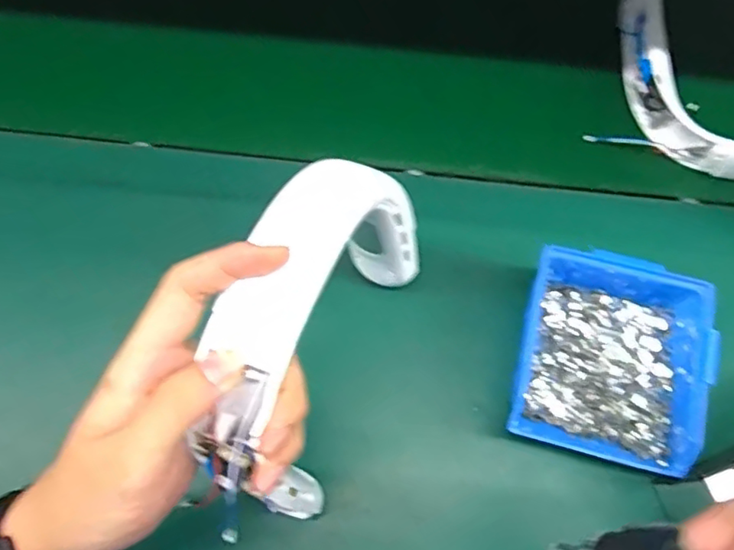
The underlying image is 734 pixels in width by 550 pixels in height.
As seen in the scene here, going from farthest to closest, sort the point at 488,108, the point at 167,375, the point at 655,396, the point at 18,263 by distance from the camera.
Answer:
the point at 488,108, the point at 18,263, the point at 655,396, the point at 167,375

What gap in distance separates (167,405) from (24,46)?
0.536 metres

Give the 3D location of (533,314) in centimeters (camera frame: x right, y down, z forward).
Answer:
(12.1, 2.9, 42.4)

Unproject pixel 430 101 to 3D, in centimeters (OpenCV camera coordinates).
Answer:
(6.8, -18.3, 62.3)

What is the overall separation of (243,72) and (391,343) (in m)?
0.329

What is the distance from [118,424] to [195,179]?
0.323 m

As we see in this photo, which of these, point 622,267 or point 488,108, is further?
point 488,108

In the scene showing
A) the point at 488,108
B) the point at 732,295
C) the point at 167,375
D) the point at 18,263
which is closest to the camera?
the point at 167,375

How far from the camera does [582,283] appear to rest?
457 mm

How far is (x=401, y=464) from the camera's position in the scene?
44.3 cm

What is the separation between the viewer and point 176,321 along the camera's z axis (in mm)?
267

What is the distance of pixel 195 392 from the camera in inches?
10.05

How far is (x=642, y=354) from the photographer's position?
0.433m

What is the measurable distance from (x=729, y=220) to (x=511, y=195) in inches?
7.39

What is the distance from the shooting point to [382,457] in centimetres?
44.7

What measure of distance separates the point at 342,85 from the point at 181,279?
0.405 m

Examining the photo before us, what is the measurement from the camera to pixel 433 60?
596 millimetres

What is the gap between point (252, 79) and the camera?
0.614 meters

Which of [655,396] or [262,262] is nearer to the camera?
[262,262]

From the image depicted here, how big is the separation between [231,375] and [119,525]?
0.080m

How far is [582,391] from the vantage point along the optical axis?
423mm

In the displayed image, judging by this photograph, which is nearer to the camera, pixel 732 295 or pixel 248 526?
pixel 248 526

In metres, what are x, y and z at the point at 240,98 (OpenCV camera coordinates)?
(-0.133, -0.185, 0.626)
